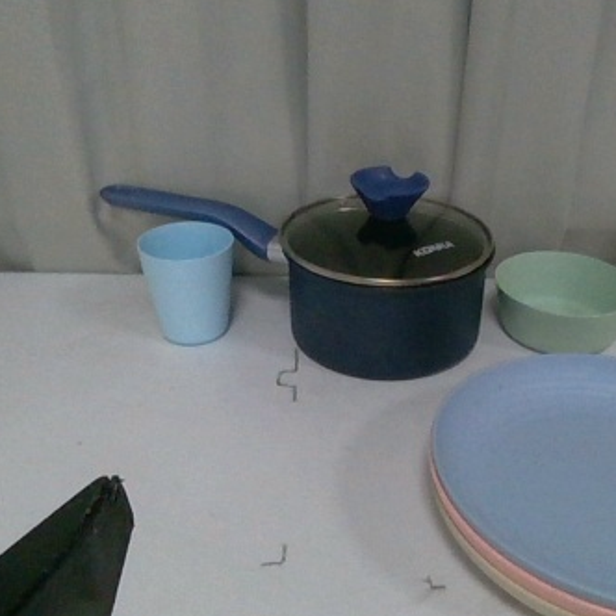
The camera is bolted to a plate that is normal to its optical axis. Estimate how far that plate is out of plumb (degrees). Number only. 29
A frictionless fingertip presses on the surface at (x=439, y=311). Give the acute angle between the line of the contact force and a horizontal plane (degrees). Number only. 6
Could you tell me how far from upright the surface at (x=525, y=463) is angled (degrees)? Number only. 86
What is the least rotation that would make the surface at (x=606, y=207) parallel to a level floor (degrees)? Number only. 83
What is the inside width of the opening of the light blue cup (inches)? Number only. 2.7
